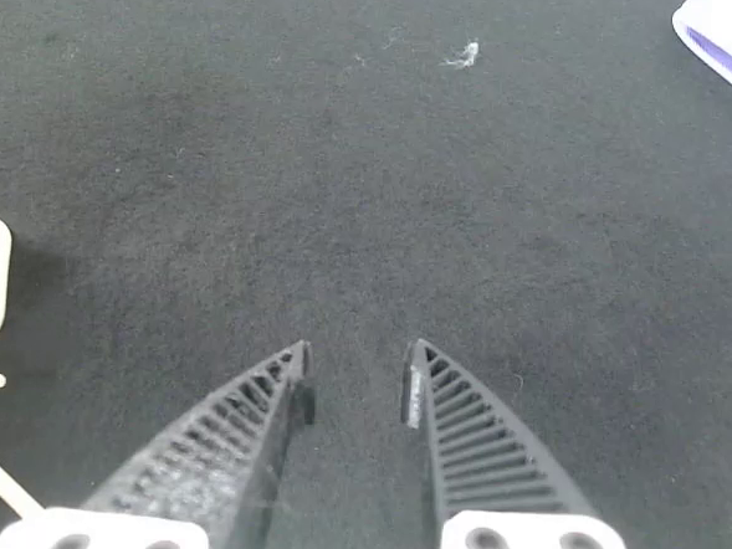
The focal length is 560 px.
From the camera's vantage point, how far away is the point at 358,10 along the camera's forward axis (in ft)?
0.98

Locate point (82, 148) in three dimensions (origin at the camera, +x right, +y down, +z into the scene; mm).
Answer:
(-135, -60, 264)

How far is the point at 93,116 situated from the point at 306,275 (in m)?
0.14

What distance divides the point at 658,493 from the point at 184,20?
30.6cm

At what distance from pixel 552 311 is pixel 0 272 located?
0.730 feet

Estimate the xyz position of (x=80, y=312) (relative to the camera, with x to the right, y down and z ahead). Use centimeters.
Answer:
(-11.5, 1.5, 22.4)

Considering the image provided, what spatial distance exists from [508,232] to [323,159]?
8.8cm

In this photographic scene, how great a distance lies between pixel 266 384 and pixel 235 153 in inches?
6.65

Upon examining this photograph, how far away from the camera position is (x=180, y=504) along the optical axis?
0.08m

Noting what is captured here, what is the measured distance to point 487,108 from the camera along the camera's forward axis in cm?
26.6

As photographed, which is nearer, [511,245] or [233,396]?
[233,396]

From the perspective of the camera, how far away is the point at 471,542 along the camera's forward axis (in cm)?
7.7

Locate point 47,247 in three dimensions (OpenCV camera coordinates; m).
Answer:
(-0.137, -0.011, 0.239)

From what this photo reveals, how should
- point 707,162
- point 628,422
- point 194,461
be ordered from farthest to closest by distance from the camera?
point 707,162 → point 628,422 → point 194,461

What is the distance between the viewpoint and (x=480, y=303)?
8.64 inches

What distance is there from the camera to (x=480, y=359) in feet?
0.69

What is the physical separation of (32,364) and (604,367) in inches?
8.41

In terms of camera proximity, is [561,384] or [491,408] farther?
[561,384]

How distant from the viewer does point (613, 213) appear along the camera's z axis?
0.24m

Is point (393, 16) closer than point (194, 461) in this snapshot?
No

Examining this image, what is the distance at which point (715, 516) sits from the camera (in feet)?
0.61

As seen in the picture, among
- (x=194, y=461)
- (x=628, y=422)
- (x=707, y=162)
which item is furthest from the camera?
(x=707, y=162)

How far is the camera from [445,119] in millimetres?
263
